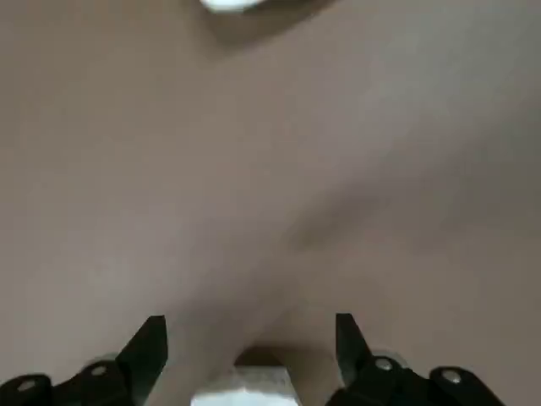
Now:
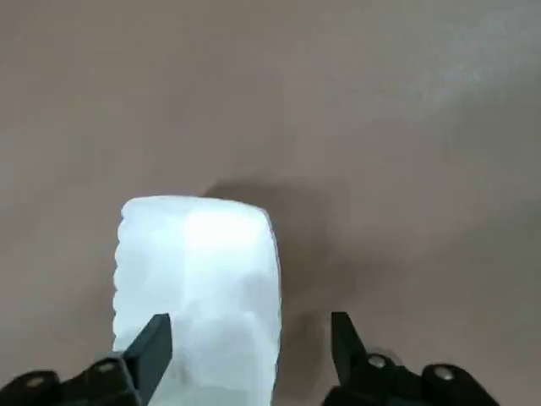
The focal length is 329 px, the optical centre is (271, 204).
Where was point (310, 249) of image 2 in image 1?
[320, 387]
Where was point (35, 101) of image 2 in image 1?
[85, 295]
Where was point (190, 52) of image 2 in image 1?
[207, 254]
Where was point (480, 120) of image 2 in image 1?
[426, 290]
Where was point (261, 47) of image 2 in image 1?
[261, 248]
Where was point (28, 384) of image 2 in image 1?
on the gripper
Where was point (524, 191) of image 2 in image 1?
[462, 336]
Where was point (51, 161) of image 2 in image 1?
[106, 339]
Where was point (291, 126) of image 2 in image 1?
[292, 303]
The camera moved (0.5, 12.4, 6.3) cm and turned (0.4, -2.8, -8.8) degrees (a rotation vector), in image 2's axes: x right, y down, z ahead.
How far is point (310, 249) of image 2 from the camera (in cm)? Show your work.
In image 1: (320, 387)
Lens distortion: small
With the camera's turn undone = (320, 387) rotated by (-0.4, 2.8, 8.8) degrees = (308, 398)
Shift in y = 398 - 249 = 149 px
Pixels from centre = 398 - 204 = 194 px
Depth = (focal length × move down - pixels from centre × move ahead) / shift = (329 × 12.4 - 194 × 6.3) / 149 = (4079.6 - 1222.2) / 149 = 2857.4 / 149 = 19.2 cm
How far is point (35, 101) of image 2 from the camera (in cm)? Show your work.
In image 1: (85, 295)
Lens distortion: small
With the camera's turn undone = (85, 295) rotated by (-0.4, 2.8, 8.8) degrees = (94, 267)
Shift in y = 267 - 101 = 166 px
Pixels from centre = 267 - 204 = 63 px
Depth = (focal length × move down - pixels from centre × move ahead) / shift = (329 × 12.4 - 63 × 6.3) / 166 = (4079.6 - 396.9) / 166 = 3682.7 / 166 = 22.2 cm
